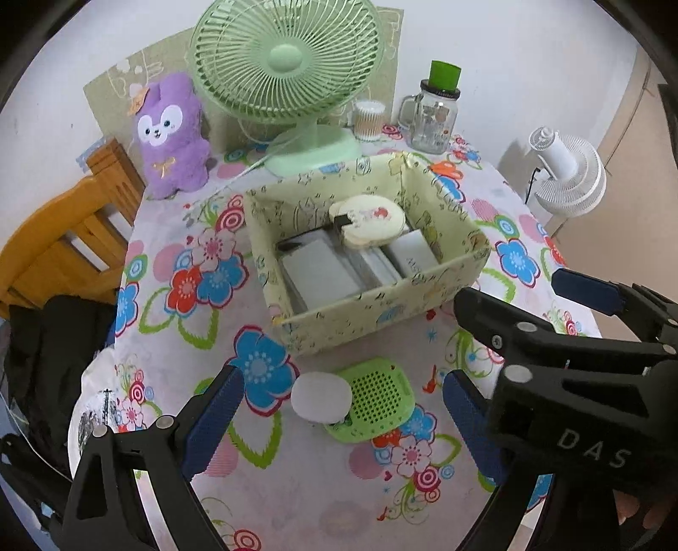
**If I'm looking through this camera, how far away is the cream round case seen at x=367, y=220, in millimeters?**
263 millimeters.

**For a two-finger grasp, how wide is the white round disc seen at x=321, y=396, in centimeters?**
5.4 centimeters.

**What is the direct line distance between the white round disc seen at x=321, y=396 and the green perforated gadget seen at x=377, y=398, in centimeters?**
5.7 centimeters.

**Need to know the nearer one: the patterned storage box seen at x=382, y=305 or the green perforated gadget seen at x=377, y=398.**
The patterned storage box.

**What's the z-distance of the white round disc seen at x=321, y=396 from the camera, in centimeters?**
21.7 centimeters.

